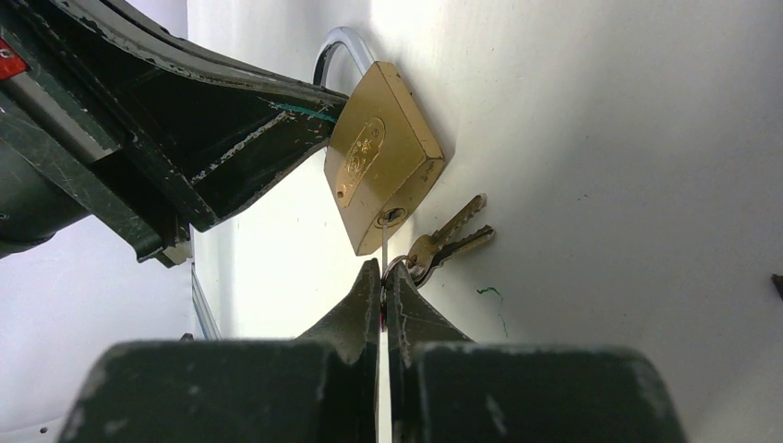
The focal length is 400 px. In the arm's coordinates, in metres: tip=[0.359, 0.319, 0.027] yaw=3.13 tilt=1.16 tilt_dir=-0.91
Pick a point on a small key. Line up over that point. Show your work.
Small key: pixel (433, 249)
Where the gripper would land: (422, 262)
Error right in the picture ≈ 0.013 m
Error up in the picture ≈ 0.007 m
Picture right, in the arm's axes = (cos(yaw), sin(yaw)) = (cos(3.13), sin(3.13)) = (-1.000, 0.012)
Picture up, in the arm's axes = (-sin(yaw), cos(yaw)) = (-0.012, -1.000)
Move = error right × picture right + error up × picture up = 0.013 × (-1.000, 0.012) + 0.007 × (-0.012, -1.000) = (-0.013, -0.007) m
New position = tip + move = (0.359, 0.319) + (-0.013, -0.007) = (0.346, 0.312) m
Distance to move = √((-0.013)² + (-0.007)²) = 0.015 m
Lined up before moving (within 0.02 m)? 0.015 < 0.02, so yes
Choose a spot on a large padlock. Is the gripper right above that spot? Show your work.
Large padlock: pixel (384, 165)
Where the gripper would land: (422, 262)
Error right in the picture ≈ -0.001 m
Error up in the picture ≈ 0.038 m
Picture right, in the arm's axes = (cos(yaw), sin(yaw)) = (cos(3.13), sin(3.13)) = (-1.000, 0.012)
Picture up, in the arm's axes = (-sin(yaw), cos(yaw)) = (-0.012, -1.000)
Move = error right × picture right + error up × picture up = -0.001 × (-1.000, 0.012) + 0.038 × (-0.012, -1.000) = (0.001, -0.038) m
New position = tip + move = (0.359, 0.319) + (0.001, -0.038) = (0.360, 0.281) m
Distance to move = √(0.001² + (-0.038)²) = 0.038 m
Lined up (within 0.02 m)? 0.038 ≥ 0.02, so no
